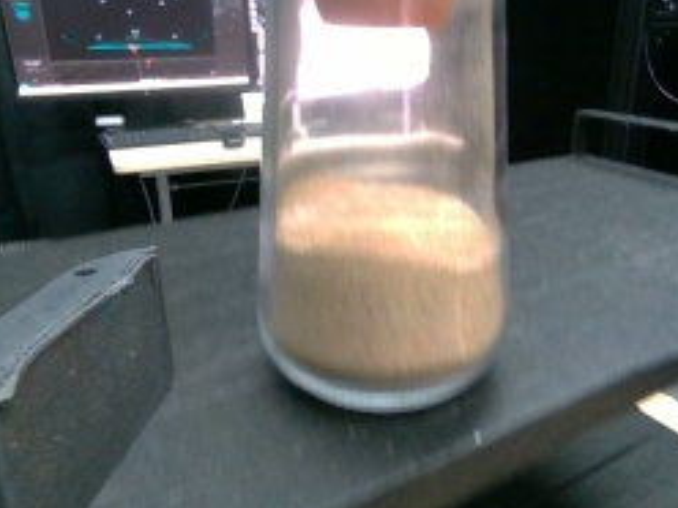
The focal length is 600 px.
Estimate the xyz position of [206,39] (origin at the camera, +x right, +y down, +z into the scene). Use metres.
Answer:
(-0.369, -0.605, 1.694)

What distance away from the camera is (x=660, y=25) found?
1.233m

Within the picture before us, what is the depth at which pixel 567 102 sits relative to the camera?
150.0cm

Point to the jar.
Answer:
(386,181)

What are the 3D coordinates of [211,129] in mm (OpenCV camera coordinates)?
(-335, -333, 1615)

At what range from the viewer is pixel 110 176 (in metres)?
1.858

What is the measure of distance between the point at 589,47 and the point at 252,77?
0.953 meters

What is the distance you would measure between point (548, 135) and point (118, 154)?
1095 mm

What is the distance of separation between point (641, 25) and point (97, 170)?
153.3 centimetres

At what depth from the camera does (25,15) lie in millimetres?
1483

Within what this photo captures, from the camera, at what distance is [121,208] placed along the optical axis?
1.863 metres

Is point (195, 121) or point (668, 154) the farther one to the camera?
point (195, 121)

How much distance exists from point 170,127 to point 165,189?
41.2cm

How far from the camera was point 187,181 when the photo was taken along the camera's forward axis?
5.954ft

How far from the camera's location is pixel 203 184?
1801 mm

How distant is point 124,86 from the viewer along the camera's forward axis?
1.628 metres
